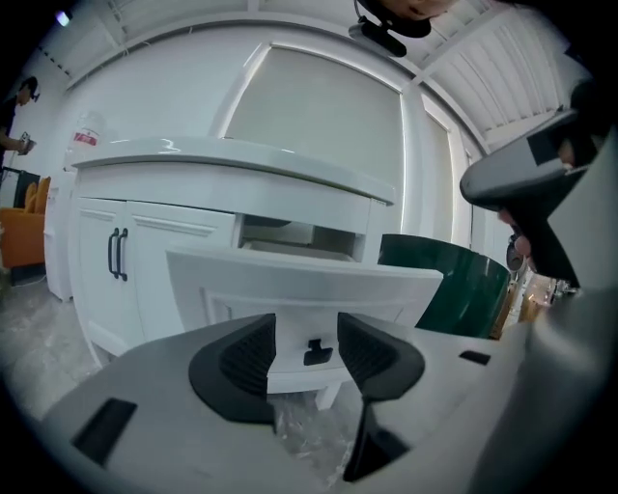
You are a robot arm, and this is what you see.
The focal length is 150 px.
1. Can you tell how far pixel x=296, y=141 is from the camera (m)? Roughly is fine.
Pixel x=296, y=141 sits about 0.90 m away.
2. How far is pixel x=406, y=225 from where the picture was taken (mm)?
Depth: 1127 mm.
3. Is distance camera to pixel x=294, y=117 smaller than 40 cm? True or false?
False.
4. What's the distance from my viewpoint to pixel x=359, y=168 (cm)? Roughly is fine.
Looks like 102 cm.
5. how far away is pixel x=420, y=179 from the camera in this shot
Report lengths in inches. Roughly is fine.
Estimated at 40 in.
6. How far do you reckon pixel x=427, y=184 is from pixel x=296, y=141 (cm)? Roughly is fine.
Approximately 113 cm.
